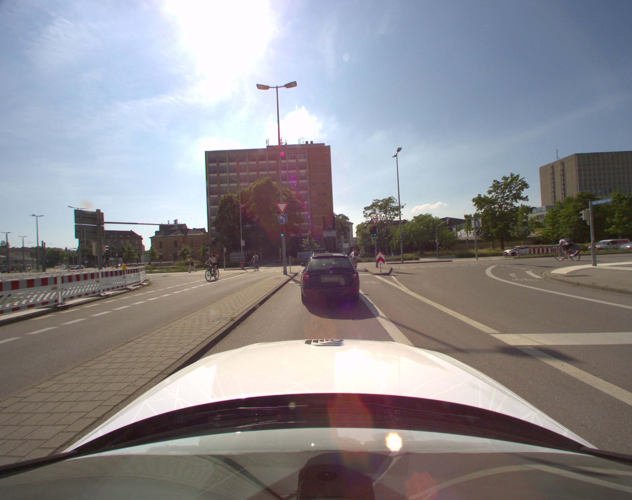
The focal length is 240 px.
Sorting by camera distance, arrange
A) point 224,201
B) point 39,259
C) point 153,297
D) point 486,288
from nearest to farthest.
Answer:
point 486,288 < point 153,297 < point 224,201 < point 39,259

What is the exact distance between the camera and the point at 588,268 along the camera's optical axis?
11925mm

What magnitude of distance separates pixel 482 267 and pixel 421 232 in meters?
28.5

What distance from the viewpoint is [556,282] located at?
9445mm

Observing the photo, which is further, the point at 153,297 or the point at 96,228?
the point at 96,228

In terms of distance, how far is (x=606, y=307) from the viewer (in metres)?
5.56

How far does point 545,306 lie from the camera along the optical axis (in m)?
5.91

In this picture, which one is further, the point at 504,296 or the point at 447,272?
the point at 447,272

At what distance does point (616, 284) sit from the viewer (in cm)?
785

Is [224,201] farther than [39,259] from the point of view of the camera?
No

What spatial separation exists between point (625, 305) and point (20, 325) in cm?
1561

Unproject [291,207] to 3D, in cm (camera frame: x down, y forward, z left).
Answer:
(-978, 5555, 566)

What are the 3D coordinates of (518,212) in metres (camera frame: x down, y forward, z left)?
(-6.84, 43.17, -37.52)

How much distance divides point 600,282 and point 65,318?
17.4 m

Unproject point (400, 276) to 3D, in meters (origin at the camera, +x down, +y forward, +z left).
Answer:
(1.44, 13.20, -4.71)

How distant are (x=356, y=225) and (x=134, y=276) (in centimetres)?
7070

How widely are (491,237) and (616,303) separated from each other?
4646 centimetres

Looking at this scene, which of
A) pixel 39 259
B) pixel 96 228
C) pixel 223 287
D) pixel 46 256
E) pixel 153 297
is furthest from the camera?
pixel 39 259

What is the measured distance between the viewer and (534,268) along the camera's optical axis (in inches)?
529

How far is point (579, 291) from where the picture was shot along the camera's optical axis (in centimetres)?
754

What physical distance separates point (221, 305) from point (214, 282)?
27.8 feet

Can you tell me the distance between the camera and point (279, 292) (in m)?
8.90

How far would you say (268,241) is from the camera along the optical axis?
52513 millimetres
